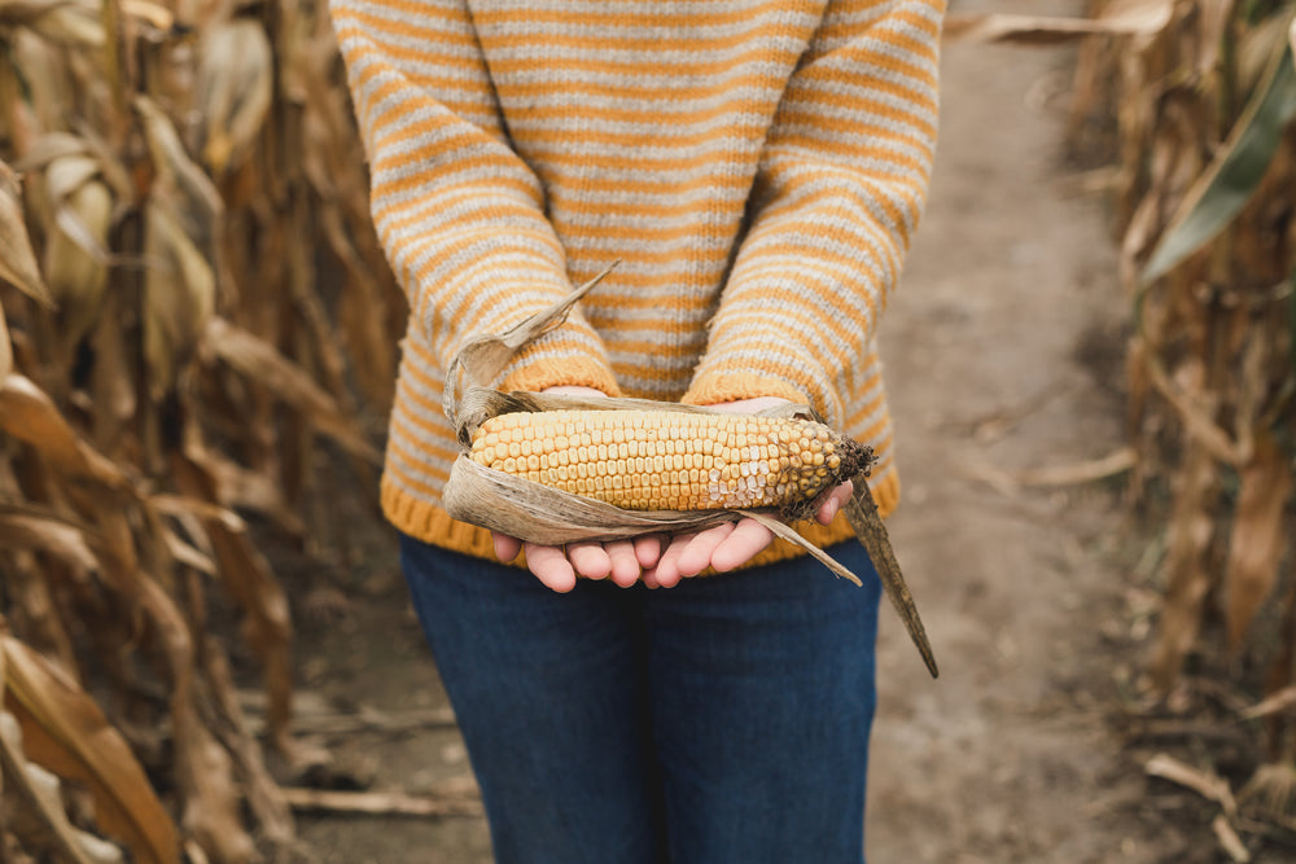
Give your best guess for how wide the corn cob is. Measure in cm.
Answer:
About 4.3 cm.
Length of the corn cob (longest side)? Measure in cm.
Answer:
18.0 cm end to end.
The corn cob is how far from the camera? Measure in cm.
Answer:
Close to 68.7 cm.
